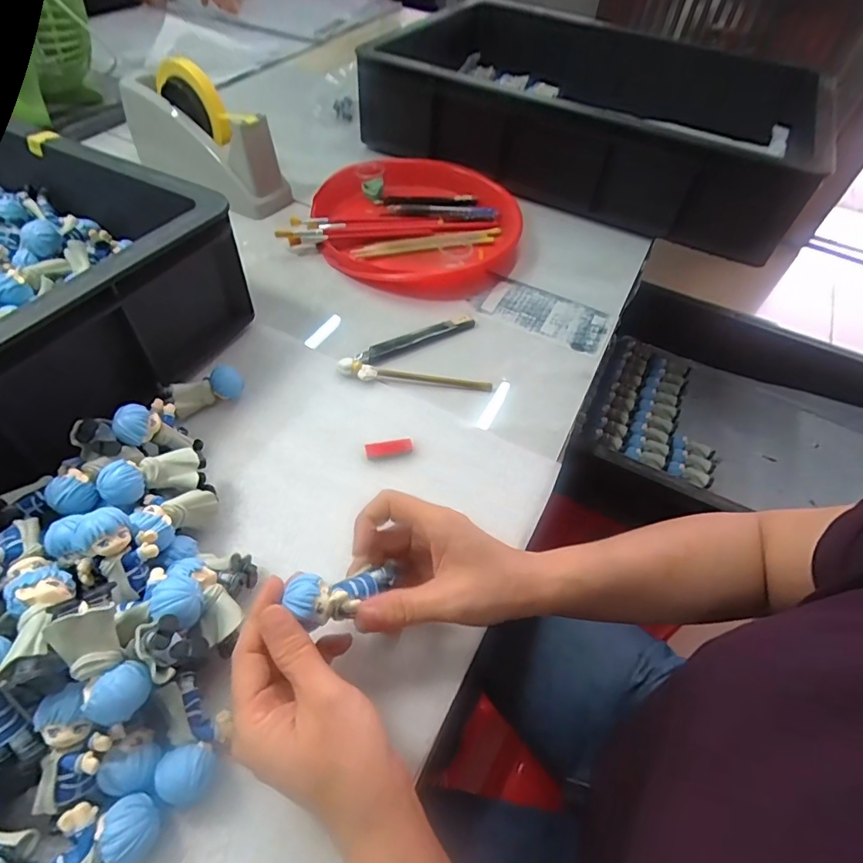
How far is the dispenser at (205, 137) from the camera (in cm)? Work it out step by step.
Opposite edges: (122, 79), (288, 205)
Real span ≈ 25.5 cm
Span in pixels = √((288 − 122)² + (205 − 79)²) = 208 px
Focal length ≈ 480 px
Depth = focal length × real span / span in pixels = 480 × 25.5 / 208 = 58.8 cm
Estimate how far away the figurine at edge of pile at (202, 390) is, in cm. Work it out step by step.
Opposite edges: (166, 403), (239, 373)
Real span ≈ 6.6 cm
Span in pixels = √((239 − 166)² + (403 − 373)²) = 79 px
Depth = focal length × real span / span in pixels = 480 × 6.6 / 79 = 40.1 cm
